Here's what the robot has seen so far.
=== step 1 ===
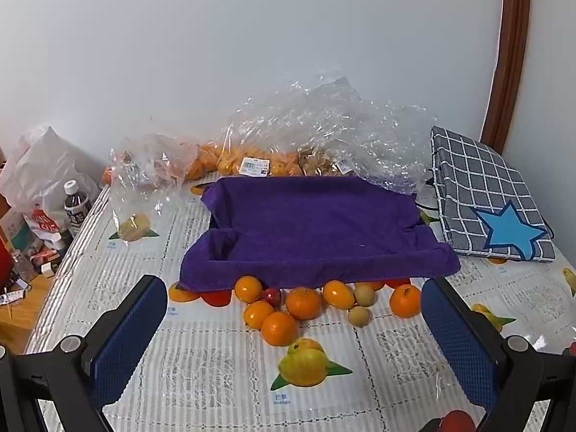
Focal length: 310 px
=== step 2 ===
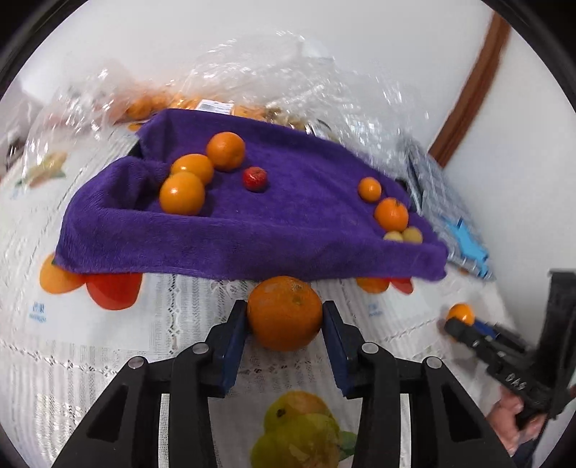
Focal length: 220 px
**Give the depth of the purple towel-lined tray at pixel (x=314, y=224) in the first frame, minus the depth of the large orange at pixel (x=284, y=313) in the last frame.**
15.5 inches

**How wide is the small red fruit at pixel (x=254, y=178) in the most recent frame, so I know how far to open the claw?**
0.9 inches

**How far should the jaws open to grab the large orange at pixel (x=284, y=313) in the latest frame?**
1.5 inches

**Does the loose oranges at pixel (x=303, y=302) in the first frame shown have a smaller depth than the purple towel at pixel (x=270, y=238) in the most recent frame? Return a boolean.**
False

